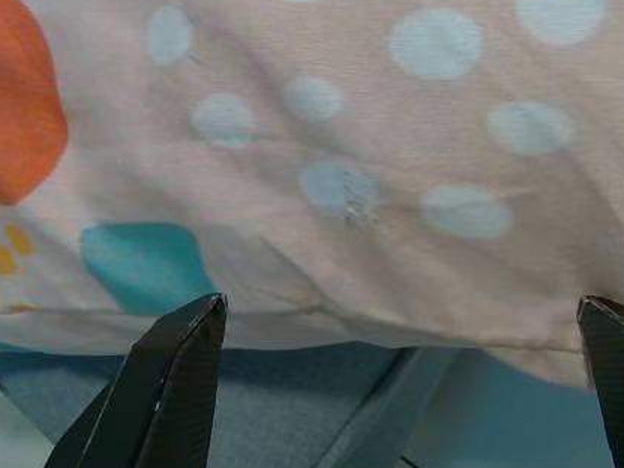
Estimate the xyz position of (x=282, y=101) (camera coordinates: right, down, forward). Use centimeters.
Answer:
(-0.6, -2.7, 12.5)

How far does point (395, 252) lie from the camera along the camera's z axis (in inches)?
4.96

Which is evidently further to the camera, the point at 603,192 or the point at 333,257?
the point at 333,257

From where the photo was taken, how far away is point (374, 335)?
14.7 cm

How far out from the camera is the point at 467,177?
0.111 m

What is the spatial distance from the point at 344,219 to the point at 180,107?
4.6cm

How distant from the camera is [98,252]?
167 millimetres

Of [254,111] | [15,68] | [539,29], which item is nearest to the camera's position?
[539,29]

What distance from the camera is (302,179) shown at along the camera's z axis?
130mm

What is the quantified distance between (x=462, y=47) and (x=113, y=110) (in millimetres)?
87

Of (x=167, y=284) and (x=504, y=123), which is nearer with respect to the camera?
(x=504, y=123)

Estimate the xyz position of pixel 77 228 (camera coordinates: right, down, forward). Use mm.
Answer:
(-63, -1, 167)

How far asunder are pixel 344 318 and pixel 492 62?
6.6 cm

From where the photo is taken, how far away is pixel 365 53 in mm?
115

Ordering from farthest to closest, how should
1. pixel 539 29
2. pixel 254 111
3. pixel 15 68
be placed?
pixel 15 68 → pixel 254 111 → pixel 539 29

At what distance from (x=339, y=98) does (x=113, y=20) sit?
6.3 centimetres

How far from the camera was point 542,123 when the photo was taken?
103mm

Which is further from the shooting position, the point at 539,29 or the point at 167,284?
the point at 167,284

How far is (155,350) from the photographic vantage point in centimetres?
9.0

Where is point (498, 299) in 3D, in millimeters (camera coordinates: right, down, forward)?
(38, 13, 122)

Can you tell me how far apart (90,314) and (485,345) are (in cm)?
12.1

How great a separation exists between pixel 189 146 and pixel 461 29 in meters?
0.067

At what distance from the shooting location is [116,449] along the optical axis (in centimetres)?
7.4
